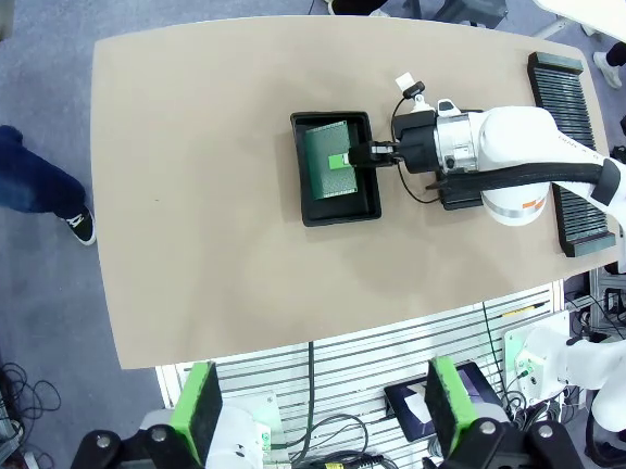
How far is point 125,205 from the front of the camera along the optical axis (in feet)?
1.970

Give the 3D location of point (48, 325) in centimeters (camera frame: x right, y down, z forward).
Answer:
(-110.5, 36.6, 133.7)

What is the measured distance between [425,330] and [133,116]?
742 millimetres

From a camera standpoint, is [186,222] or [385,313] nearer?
[186,222]

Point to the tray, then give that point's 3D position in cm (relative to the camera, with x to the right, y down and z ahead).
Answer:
[307, 206], at (-1.0, -4.6, 64.4)

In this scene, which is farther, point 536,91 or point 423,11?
point 423,11

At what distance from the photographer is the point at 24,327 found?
1.312 meters

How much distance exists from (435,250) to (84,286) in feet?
4.377

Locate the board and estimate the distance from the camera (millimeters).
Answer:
[328, 142], 631 millimeters

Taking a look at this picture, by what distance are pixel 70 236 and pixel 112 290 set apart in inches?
39.54

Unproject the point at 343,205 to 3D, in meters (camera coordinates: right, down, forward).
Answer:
(0.053, -0.050, 0.672)

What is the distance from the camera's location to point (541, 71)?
0.753 m

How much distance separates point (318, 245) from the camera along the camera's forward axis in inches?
26.15

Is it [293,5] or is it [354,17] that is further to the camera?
[293,5]

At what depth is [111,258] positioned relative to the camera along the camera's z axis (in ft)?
1.948

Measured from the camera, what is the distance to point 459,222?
72.1 cm

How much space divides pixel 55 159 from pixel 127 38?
1.035 m

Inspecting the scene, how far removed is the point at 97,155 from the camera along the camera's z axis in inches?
23.26

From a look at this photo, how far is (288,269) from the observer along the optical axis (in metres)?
0.653
